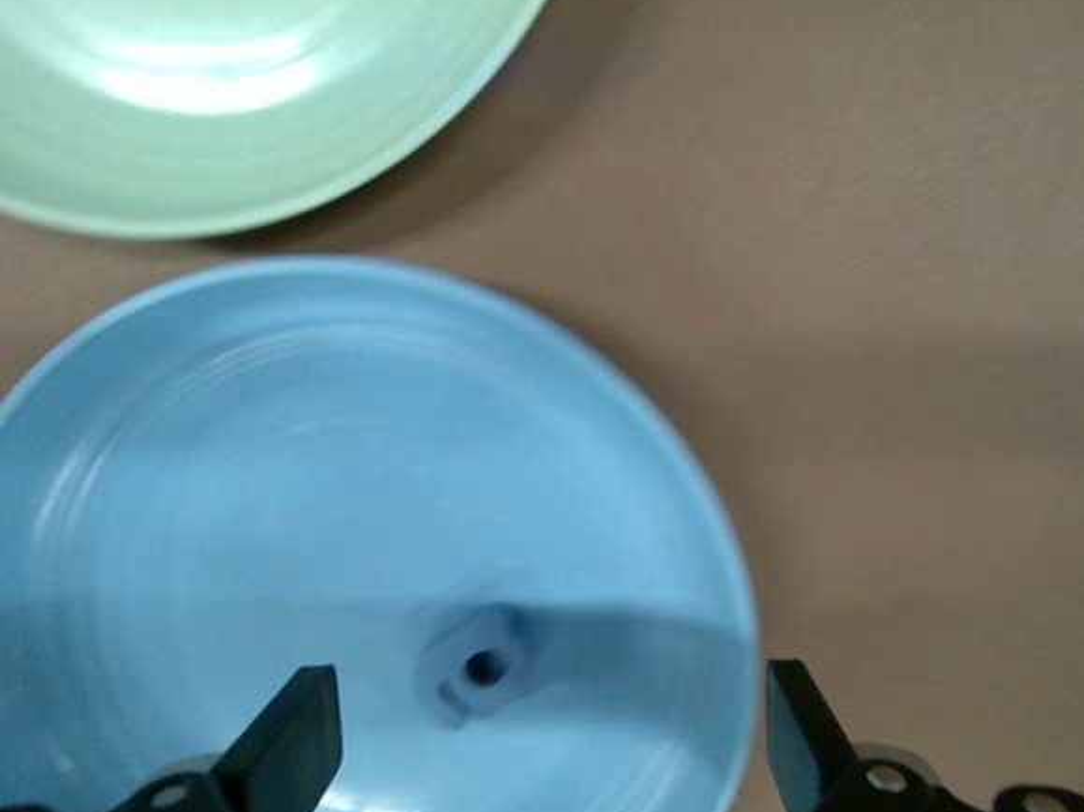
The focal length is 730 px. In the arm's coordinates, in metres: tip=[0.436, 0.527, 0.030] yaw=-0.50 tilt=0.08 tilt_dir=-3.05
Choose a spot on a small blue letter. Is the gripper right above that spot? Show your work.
Small blue letter: pixel (472, 661)
Where the gripper would land: (565, 628)
Offset right in the image: about -0.024 m
Offset up in the image: about -0.008 m
Image right, in the arm's axes = (cos(yaw), sin(yaw)) = (cos(-0.50), sin(-0.50)) = (0.878, -0.479)
Image up, in the arm's axes = (-sin(yaw), cos(yaw)) = (0.479, 0.878)
Move = offset right * image right + offset up * image up = -0.024 * (0.878, -0.479) + (-0.008) * (0.479, 0.878) = (-0.025, 0.004) m
Target = tip + move = (0.436, 0.527) + (-0.025, 0.004) = (0.411, 0.531) m
Distance to move = sqrt((-0.025)^2 + 0.004^2) = 0.025 m
Lined up (within 0.02 m)? 0.025 >= 0.02, so no
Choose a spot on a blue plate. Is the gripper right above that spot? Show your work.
Blue plate: pixel (227, 464)
Where the gripper would land: (565, 628)
Offset right in the image: about -0.087 m
Offset up in the image: about 0.042 m
Image right, in the arm's axes = (cos(yaw), sin(yaw)) = (cos(-0.50), sin(-0.50)) = (0.878, -0.479)
Image up, in the arm's axes = (-sin(yaw), cos(yaw)) = (0.479, 0.878)
Move = offset right * image right + offset up * image up = -0.087 * (0.878, -0.479) + 0.042 * (0.479, 0.878) = (-0.056, 0.079) m
Target = tip + move = (0.436, 0.527) + (-0.056, 0.079) = (0.380, 0.606) m
Distance to move = sqrt((-0.056)^2 + 0.079^2) = 0.097 m
Lined up (within 0.02 m)? 0.097 >= 0.02, so no
